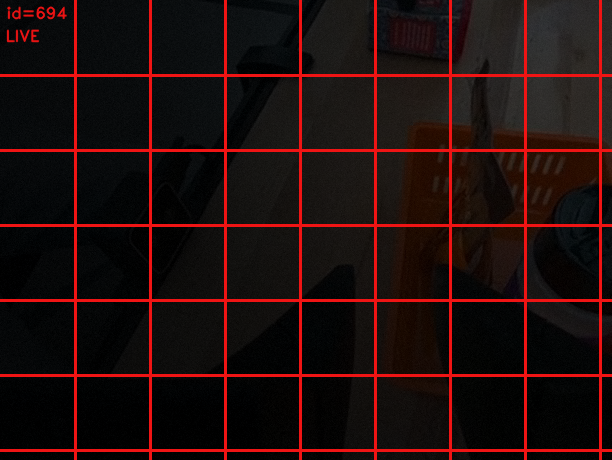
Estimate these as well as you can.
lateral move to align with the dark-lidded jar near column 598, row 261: 71 mm right.
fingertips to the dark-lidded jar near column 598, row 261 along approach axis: 38 mm.
